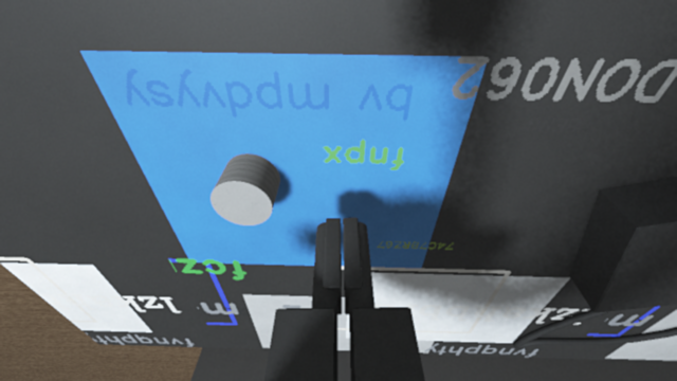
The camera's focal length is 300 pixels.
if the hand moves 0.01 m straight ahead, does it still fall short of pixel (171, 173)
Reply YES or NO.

YES

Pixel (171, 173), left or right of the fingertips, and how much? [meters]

left 0.093

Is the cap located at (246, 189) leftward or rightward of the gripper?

left

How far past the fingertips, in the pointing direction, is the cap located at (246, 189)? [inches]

0.3

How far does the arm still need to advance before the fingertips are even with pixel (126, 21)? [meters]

0.033

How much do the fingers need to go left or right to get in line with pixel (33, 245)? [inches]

left 8.4

